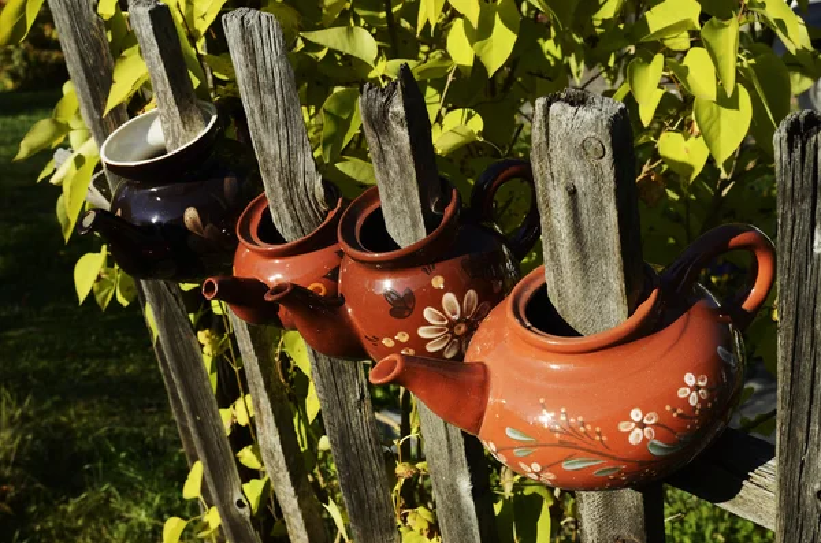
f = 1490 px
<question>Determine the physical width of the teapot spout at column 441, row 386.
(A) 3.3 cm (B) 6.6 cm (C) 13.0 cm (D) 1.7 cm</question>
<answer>(A) 3.3 cm</answer>
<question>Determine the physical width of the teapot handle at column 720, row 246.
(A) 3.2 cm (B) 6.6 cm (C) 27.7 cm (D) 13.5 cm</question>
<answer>(B) 6.6 cm</answer>
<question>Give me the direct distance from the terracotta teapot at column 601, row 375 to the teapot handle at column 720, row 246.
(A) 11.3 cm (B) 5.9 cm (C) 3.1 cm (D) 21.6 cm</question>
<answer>(A) 11.3 cm</answer>
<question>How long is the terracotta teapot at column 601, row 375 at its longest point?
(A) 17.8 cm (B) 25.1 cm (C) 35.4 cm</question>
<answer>(B) 25.1 cm</answer>
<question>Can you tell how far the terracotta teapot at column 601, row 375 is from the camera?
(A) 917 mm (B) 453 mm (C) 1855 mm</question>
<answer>(A) 917 mm</answer>
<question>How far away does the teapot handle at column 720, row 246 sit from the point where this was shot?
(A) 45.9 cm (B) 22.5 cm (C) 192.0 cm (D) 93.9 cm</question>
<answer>(D) 93.9 cm</answer>
